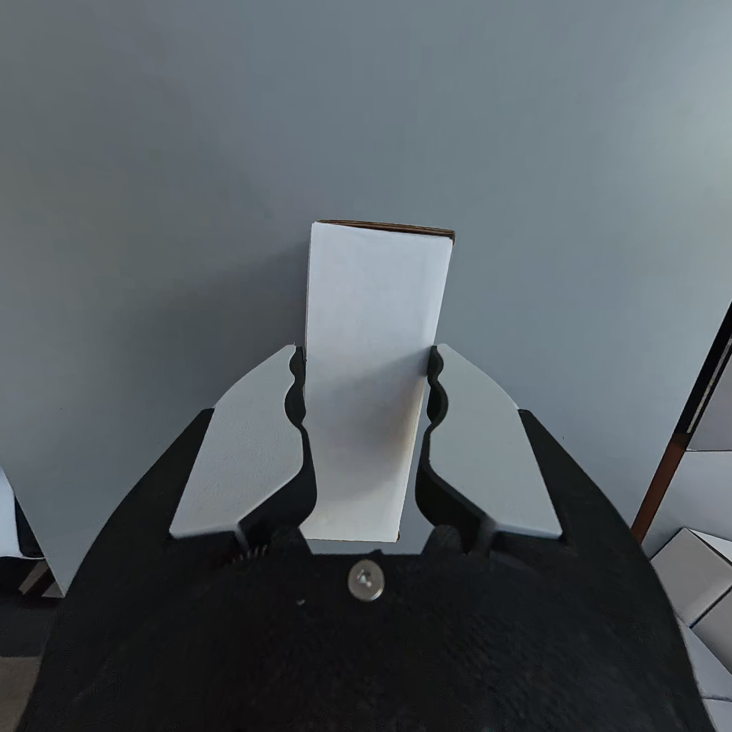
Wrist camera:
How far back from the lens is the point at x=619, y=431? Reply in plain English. The distance between the lens and the point at x=619, y=431 is 0.276 m.
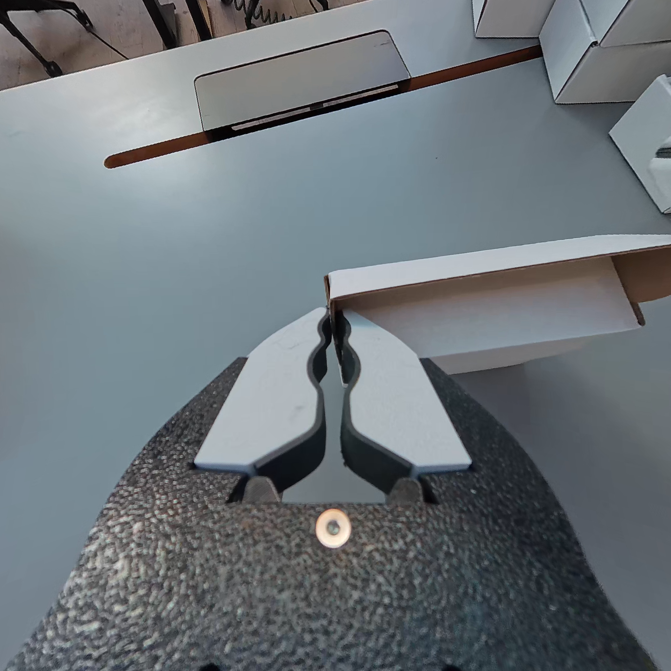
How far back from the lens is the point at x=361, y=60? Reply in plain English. The distance between the lens and the point at x=361, y=60 is 0.349 m.
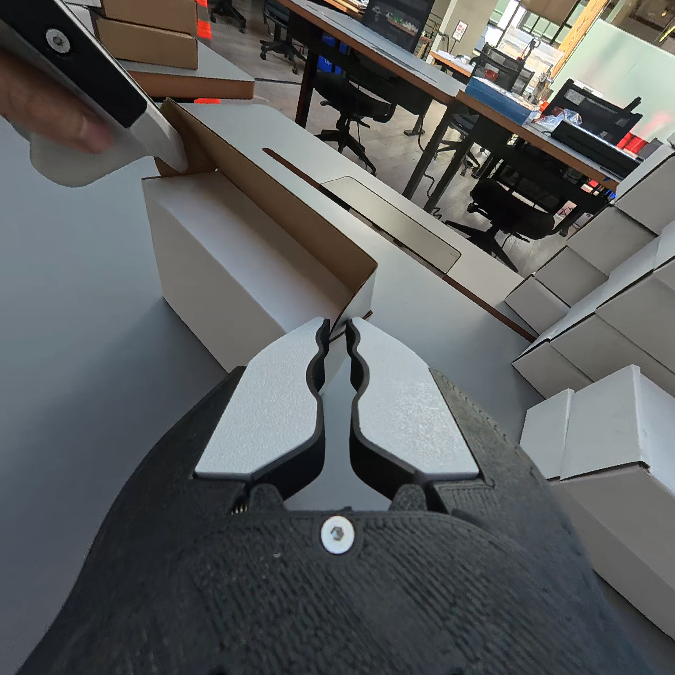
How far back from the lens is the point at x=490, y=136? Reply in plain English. The distance between the lens and the point at x=490, y=136 is 1.323 m.
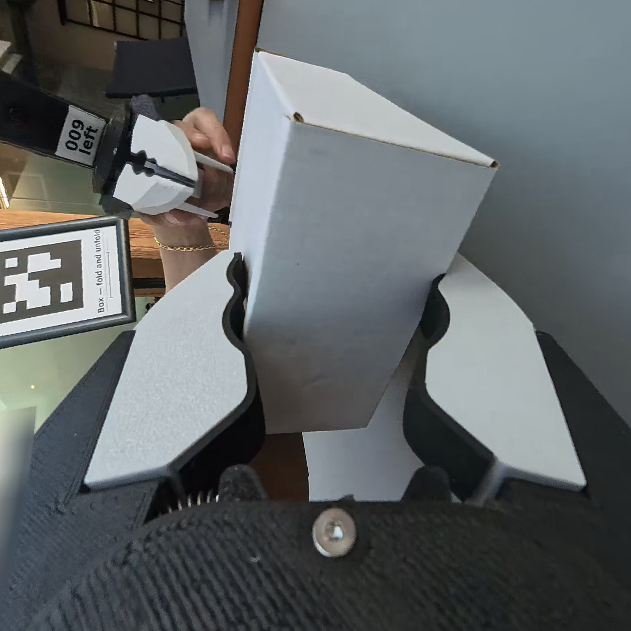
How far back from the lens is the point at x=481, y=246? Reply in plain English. The distance between the lens and the point at x=481, y=246 is 0.162 m.
